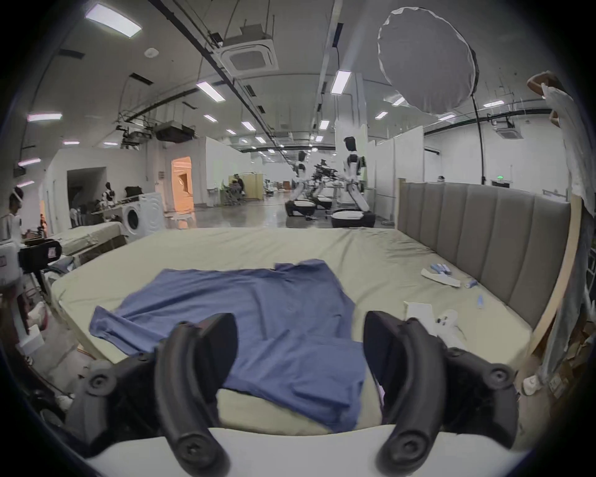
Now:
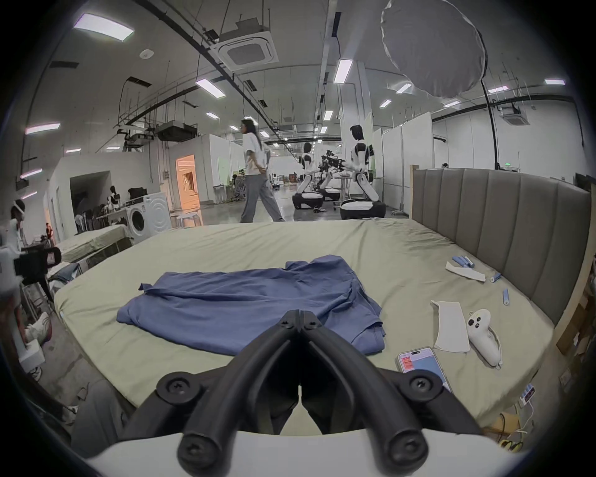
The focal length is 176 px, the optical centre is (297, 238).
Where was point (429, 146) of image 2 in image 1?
[419, 159]
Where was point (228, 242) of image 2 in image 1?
[222, 245]
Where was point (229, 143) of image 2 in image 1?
[225, 147]
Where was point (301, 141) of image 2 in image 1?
[297, 148]
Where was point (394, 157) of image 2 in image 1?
[386, 169]
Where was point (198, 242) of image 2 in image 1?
[193, 243]
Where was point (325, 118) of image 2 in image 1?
[321, 127]
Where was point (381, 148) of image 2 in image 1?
[374, 159]
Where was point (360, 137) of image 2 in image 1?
[353, 148]
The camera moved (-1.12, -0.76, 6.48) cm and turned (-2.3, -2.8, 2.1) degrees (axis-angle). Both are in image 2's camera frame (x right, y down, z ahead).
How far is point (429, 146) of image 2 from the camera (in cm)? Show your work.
Match in image 1: (419, 159)
Lens distortion: too large to triangulate
Depth ≈ 190.5 cm
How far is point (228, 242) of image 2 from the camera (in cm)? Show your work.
Match in image 1: (222, 245)
Lens distortion: small
With the camera's turn undone = (222, 245) rotated by (2.3, 2.8, -2.1) degrees = (232, 240)
Shift in x = 232 - 228 = 4 px, too small to triangulate
Depth ≈ 84.0 cm
